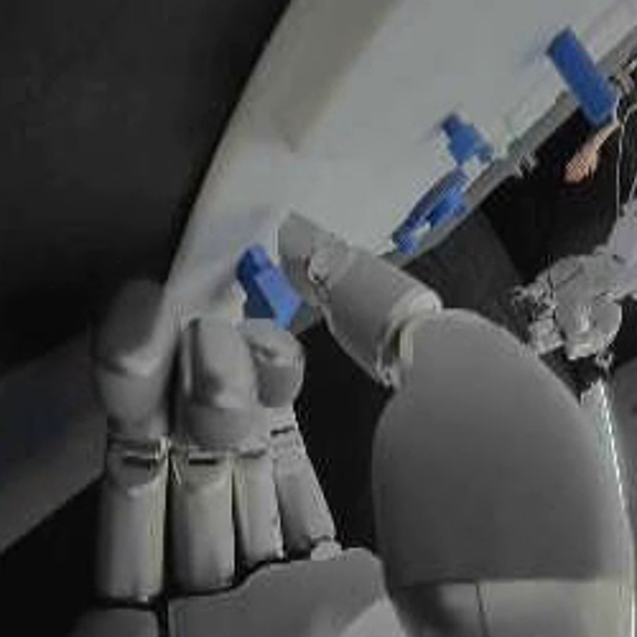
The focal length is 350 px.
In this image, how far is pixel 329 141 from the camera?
79mm

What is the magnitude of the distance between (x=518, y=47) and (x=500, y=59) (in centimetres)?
1.1

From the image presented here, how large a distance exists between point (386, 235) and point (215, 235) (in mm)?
205

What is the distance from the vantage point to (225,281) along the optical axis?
138 mm

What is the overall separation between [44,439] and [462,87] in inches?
7.76

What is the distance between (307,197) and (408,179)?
9.6 cm

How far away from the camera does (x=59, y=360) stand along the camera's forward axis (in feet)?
0.31

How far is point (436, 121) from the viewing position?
116 millimetres

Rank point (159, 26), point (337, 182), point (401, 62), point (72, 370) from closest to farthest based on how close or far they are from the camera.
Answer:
point (159, 26), point (401, 62), point (72, 370), point (337, 182)

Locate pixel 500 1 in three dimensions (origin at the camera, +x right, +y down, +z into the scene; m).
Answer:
(0.047, -0.070, 0.070)

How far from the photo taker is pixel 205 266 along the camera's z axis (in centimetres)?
11.5

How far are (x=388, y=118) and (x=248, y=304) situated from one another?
0.238 feet

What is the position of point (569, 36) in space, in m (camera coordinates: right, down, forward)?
(0.107, -0.103, 0.109)

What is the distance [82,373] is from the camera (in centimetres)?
11.0

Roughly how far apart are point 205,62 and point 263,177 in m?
0.04

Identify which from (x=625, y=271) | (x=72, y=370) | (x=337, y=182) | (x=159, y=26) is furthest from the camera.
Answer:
(x=625, y=271)

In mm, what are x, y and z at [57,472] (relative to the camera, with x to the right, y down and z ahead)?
(-146, 64, 151)

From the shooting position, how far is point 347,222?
187 millimetres

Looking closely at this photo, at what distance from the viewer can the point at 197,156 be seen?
82mm

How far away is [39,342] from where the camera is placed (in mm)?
81

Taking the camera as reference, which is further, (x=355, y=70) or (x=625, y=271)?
(x=625, y=271)

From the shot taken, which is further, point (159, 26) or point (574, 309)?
point (574, 309)

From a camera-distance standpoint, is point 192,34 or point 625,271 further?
point 625,271
